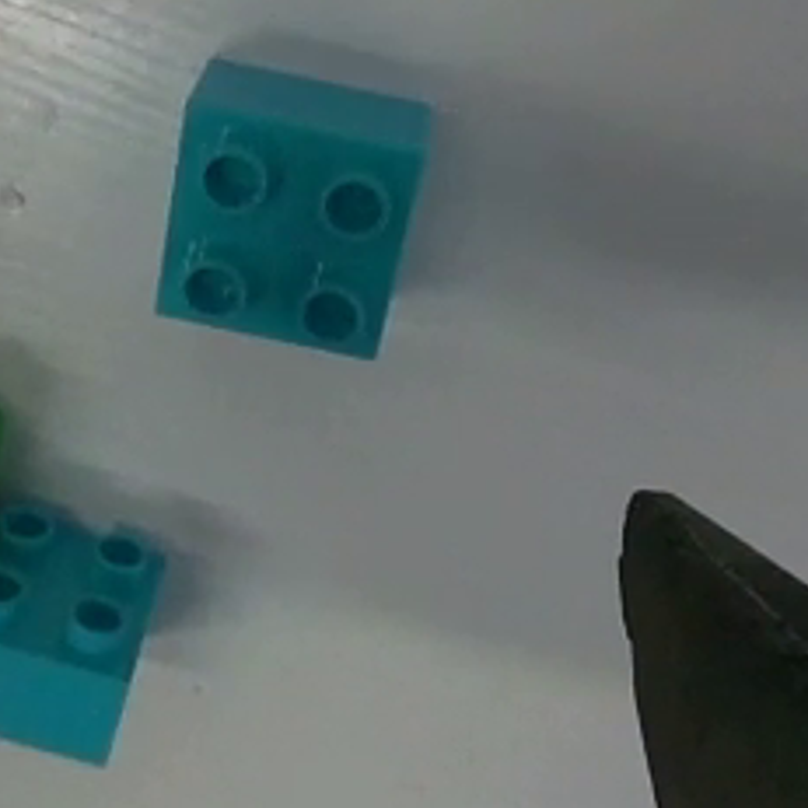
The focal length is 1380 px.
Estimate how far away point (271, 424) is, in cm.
21.9
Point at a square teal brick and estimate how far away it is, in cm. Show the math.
Position in the image: (299, 169)
Edges: (262, 334), (317, 81)
Size in pixels = sqrt((317 - 262)^2 + (334 - 81)^2) = 259 px
Real size: about 3.5 cm
Depth = focal length * real size / size in pixels = 1380 * 3.5 / 259 = 18.6 cm
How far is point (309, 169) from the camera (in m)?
0.178
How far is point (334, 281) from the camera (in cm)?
18.3
